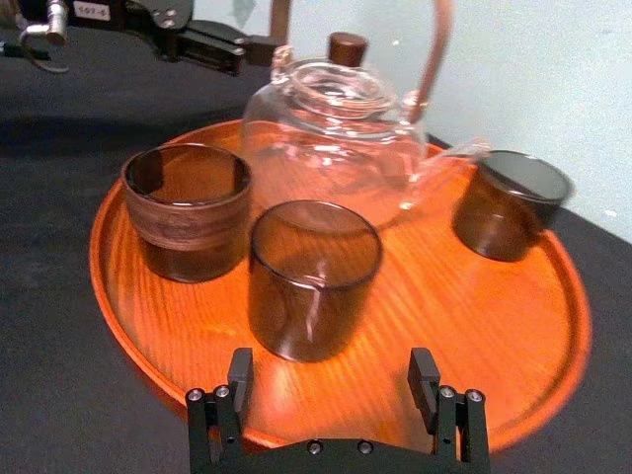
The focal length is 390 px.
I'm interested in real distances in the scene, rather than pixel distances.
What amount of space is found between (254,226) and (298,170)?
83 millimetres

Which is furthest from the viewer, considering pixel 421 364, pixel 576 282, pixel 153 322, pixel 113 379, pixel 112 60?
pixel 112 60

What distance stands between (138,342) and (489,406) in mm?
183

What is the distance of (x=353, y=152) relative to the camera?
250mm

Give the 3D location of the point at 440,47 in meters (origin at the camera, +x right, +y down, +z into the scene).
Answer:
(0.071, -0.113, 0.223)

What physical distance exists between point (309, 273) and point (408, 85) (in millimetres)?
347

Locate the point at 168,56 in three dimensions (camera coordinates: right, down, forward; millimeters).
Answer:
(-95, -118, 243)

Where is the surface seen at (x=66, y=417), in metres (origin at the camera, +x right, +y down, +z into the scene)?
(-0.112, 0.078, 0.172)

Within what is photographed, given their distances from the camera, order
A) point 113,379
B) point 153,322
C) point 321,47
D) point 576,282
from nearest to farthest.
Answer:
point 113,379 → point 153,322 → point 576,282 → point 321,47

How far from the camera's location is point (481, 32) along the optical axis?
0.398 meters

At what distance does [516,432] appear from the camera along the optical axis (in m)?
0.173

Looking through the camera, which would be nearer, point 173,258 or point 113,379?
point 113,379

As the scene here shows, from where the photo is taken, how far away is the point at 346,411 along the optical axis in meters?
0.188

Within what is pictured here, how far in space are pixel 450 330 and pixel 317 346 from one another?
9.1cm

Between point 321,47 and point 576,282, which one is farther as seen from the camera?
point 321,47

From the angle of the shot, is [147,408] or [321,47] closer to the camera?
[147,408]

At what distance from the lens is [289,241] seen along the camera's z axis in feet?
0.743

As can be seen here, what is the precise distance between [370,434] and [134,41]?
2.035 ft

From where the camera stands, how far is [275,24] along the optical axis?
27.7cm

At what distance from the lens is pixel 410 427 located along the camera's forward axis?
187 mm

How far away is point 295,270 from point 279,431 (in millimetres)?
96

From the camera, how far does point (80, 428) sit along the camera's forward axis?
0.169 metres

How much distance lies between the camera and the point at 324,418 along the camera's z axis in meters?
0.184
